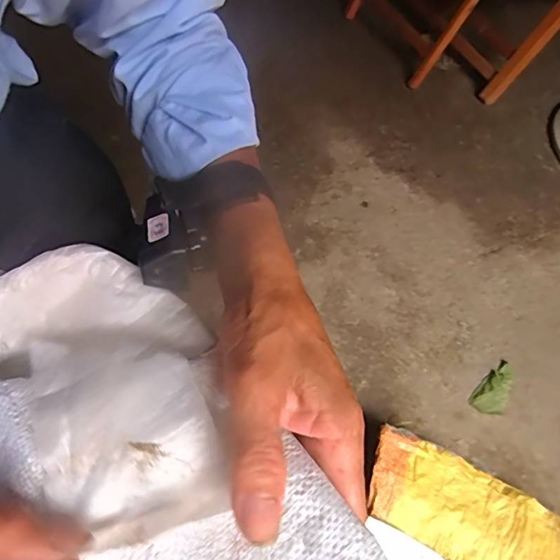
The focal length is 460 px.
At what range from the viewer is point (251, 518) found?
182 millimetres

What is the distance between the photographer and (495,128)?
41.63 inches

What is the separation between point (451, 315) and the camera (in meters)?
0.792

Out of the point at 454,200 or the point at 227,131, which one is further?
the point at 454,200

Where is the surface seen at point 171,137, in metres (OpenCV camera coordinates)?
(-0.073, -0.096, 0.316)

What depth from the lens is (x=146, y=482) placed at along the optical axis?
20.6cm

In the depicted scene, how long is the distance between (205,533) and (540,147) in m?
1.117

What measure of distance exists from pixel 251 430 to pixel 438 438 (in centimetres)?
56.0

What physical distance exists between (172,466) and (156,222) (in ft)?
0.507

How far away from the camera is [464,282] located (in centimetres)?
84.0

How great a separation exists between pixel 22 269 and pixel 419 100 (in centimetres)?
109.3

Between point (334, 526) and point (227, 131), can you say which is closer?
point (334, 526)

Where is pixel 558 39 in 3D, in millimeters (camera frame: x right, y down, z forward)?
(765, -660, 1331)

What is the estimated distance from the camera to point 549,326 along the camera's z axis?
784 millimetres

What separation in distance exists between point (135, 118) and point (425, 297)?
60.0 cm

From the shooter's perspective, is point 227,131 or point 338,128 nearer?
point 227,131

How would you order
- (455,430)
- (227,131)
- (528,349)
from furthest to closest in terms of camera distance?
(528,349), (455,430), (227,131)

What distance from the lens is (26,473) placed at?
0.204 m

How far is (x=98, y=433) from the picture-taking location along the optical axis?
0.690ft

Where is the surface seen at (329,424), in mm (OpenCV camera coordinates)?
(23, 67, 213)

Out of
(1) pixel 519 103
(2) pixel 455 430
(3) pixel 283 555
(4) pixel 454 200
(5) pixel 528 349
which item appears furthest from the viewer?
(1) pixel 519 103

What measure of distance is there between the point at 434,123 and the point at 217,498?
41.95 inches

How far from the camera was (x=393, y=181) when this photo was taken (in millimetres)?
958
